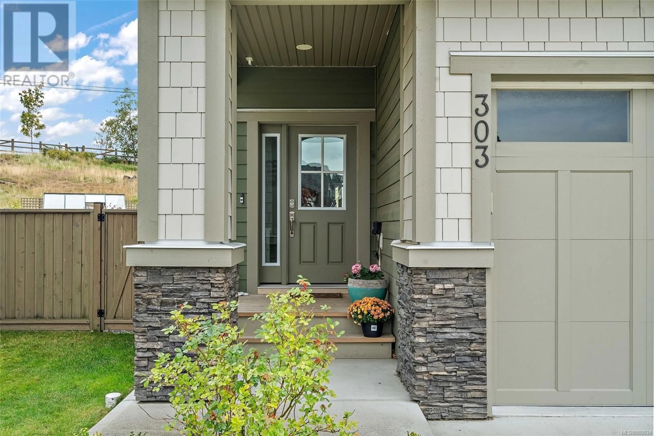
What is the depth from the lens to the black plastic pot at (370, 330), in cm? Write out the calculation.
Edge pixels: (361, 329), (383, 329)
Real size across the line of sight ~ 18.3 cm
Apparent size = 383 - 361 = 22 px
Focal length ~ 430 px
Distance from the camera = focal length * real size / apparent size = 430 * 18.3 / 22 = 357.7 cm
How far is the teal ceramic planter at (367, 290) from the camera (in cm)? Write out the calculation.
Edge pixels: (347, 287), (387, 287)
Real size across the line of sight ~ 37.6 cm
Apparent size = 387 - 347 = 40 px
Distance from the camera = focal length * real size / apparent size = 430 * 37.6 / 40 = 404.2 cm
